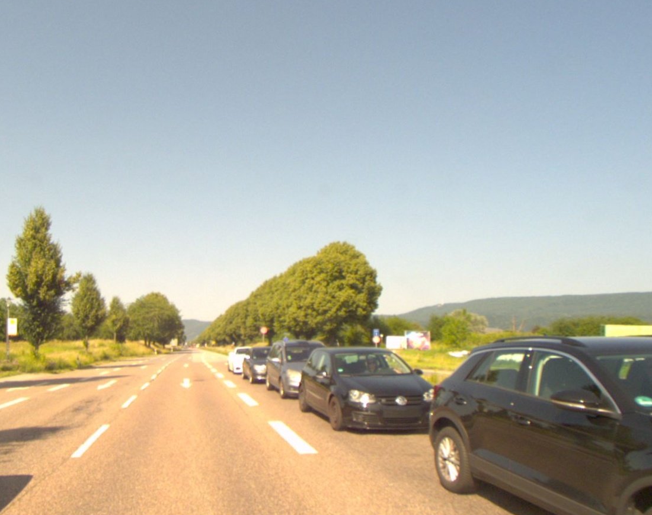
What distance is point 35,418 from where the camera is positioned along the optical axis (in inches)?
430

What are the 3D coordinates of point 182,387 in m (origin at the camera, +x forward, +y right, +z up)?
(19.41, -5.33, -4.79)

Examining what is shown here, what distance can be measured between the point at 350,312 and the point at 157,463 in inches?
2891

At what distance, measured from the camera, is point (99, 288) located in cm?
5543

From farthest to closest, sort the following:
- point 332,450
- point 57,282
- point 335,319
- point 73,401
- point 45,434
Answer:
point 335,319 → point 57,282 → point 73,401 → point 45,434 → point 332,450

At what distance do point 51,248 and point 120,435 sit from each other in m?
30.8

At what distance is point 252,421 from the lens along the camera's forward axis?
11.0 meters

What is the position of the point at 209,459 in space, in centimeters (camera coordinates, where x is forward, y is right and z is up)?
(733, -162, -287)

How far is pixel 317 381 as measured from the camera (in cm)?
1005

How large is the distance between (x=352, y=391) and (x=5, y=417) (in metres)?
8.13

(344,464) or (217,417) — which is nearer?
(344,464)

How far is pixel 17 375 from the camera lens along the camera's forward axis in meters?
27.0

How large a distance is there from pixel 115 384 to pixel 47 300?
16858 millimetres

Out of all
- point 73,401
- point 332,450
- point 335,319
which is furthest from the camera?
point 335,319

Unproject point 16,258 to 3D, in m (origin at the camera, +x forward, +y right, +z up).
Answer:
(34.87, -21.72, 0.37)

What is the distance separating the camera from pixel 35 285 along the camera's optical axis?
33.3 meters

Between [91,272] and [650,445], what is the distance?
192 feet

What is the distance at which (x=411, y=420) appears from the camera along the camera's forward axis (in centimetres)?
890

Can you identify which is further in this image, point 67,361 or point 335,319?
point 335,319

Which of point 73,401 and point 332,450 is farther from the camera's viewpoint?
point 73,401

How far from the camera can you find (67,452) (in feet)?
24.2

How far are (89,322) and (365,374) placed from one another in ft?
163

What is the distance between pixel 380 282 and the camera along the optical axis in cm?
8236
